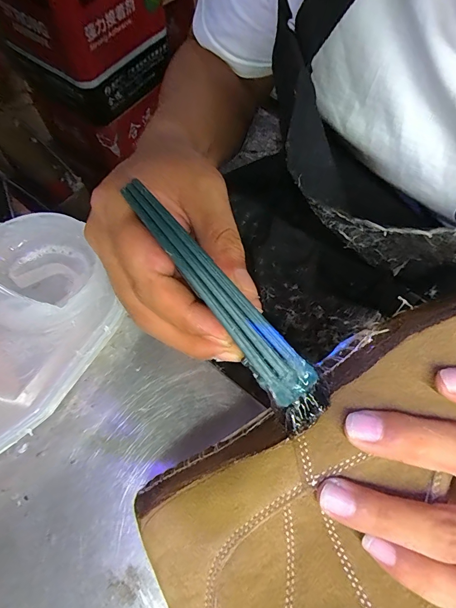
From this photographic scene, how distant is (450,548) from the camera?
140mm

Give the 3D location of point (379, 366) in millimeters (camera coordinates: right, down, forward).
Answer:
(73, 30, 166)

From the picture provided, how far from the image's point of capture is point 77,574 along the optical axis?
0.227 meters

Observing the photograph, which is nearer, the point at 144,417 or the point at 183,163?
the point at 183,163

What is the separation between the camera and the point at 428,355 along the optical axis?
0.159 meters

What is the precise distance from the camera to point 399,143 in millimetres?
231

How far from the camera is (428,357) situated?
0.523 ft

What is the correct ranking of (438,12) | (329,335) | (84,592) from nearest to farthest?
(438,12), (84,592), (329,335)

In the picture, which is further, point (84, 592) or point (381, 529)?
point (84, 592)

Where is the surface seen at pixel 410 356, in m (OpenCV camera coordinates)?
(0.085, 0.025, 0.162)

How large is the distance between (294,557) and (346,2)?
265 millimetres

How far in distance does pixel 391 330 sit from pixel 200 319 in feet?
0.310

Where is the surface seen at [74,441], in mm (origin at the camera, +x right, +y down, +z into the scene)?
(-115, 102, 255)

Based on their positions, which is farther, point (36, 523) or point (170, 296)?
point (36, 523)

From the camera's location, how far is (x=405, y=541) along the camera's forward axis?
0.471ft

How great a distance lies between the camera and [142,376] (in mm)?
274

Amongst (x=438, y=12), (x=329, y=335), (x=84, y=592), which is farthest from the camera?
(x=329, y=335)

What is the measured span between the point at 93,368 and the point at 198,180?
0.177m

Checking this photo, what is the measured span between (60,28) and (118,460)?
0.622 meters

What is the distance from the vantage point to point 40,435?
25.6 centimetres

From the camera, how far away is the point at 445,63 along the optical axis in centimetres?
18.6

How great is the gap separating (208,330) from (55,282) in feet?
0.547

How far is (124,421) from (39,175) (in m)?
0.846
